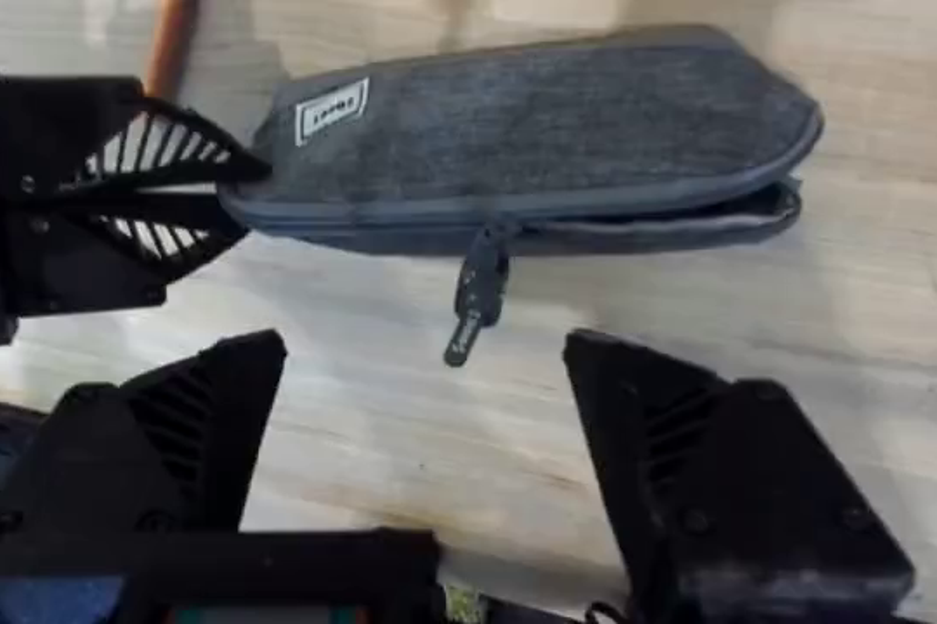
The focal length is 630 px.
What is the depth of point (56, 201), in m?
0.228
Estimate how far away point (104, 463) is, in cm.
12.1
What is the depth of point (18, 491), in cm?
11.5
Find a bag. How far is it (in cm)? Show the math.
Position in the image: (616, 144)
Edges: (266, 233), (794, 165)
Size in the image = √((794 − 266)² + (233 − 165)²) = 532 px
Real size ≈ 18.8 cm
Depth = focal length × real size / size in the image = 630 × 18.8 / 532 = 22.3 cm
